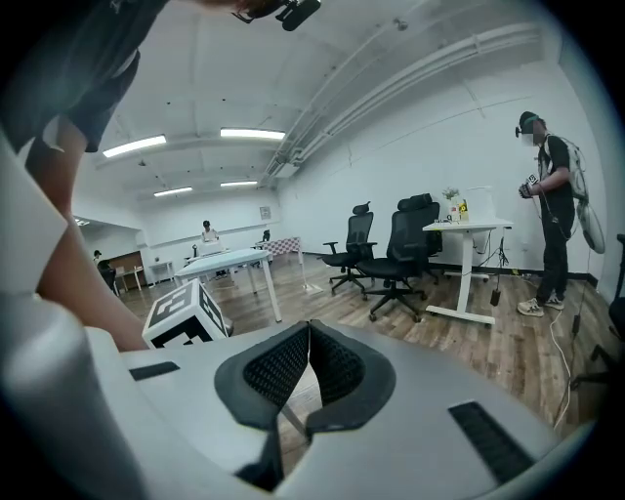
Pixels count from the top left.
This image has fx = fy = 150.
The distance from the camera to the spot at column 292, row 232 comes out to 5.65 metres.
The distance from the camera to the spot at column 175, row 252 comes out to 4.27 metres.
The distance from the camera to the spot at column 199, row 270 comes out to 1.02 metres.
The distance from the camera to the spot at column 198, row 151 comes out to 2.87 metres.
The distance from the camera to the spot at column 340, row 157 comes out to 2.97 metres.
